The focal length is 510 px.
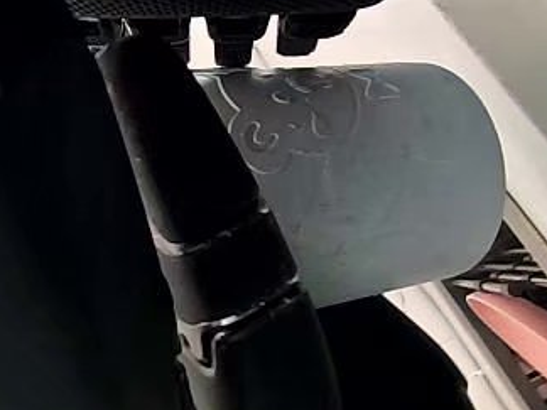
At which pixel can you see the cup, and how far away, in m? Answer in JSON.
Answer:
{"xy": [370, 179], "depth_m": 0.142}

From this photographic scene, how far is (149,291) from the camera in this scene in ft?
0.214

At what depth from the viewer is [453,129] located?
154 millimetres

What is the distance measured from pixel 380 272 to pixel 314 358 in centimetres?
4.8

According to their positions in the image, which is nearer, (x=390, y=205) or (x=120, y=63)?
(x=120, y=63)

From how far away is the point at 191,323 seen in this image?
10.4cm

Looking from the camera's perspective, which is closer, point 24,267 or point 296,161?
point 24,267

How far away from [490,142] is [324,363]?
86mm

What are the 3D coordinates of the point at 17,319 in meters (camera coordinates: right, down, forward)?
(-0.027, 0.012, 0.052)

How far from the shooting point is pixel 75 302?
0.055 metres

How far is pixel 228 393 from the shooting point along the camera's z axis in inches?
4.29

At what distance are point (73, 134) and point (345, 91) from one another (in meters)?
0.101

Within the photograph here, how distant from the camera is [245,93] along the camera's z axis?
13.2 centimetres

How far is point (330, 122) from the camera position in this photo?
138 millimetres

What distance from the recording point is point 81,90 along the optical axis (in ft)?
0.178

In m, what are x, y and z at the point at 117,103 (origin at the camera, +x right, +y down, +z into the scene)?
(-0.029, -0.019, 0.093)

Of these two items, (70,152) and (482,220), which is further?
(482,220)

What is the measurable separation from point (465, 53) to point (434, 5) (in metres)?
0.027
